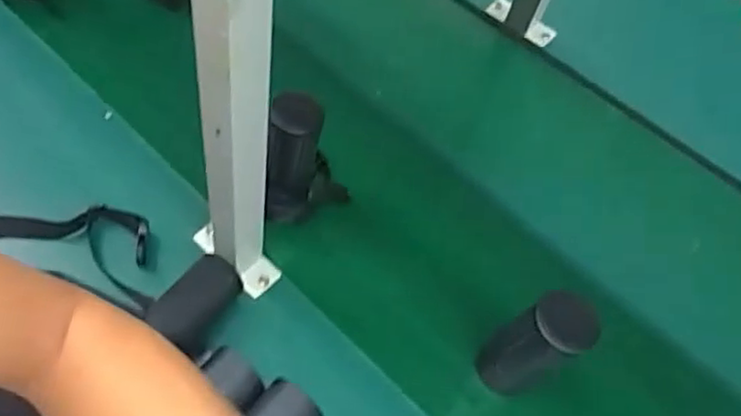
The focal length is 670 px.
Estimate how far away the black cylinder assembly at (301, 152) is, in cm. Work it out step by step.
Opposite edges: (300, 91), (300, 220)
Actual size ≈ 13.8 cm
Size in the image = 220 − 91 = 129 px
Depth = focal length × actual size ÷ size in the image = 670 × 13.8 ÷ 129 = 71.7 cm
